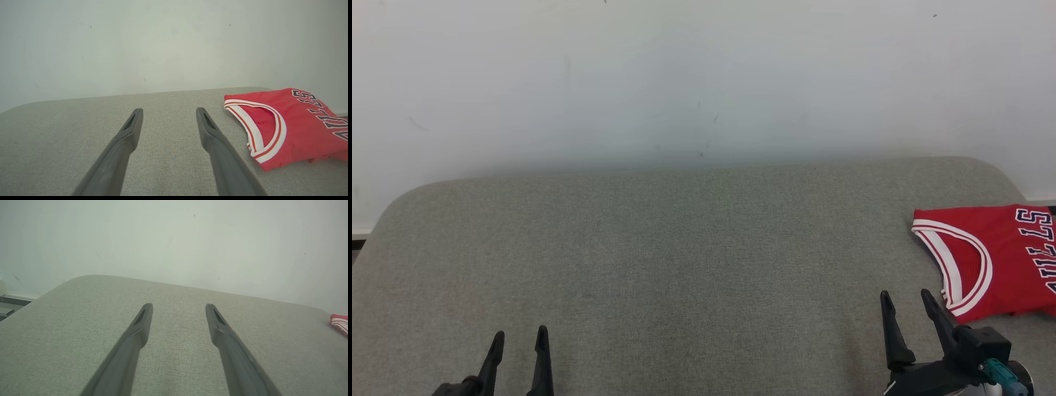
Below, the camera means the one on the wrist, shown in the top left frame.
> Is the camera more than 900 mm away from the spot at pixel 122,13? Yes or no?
no
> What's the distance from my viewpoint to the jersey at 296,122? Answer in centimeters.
21.6
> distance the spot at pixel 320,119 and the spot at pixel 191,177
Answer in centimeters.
24.1
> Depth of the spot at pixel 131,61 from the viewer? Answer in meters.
0.611
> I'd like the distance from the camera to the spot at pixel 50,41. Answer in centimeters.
57.3
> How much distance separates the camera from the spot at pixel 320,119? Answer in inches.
8.5
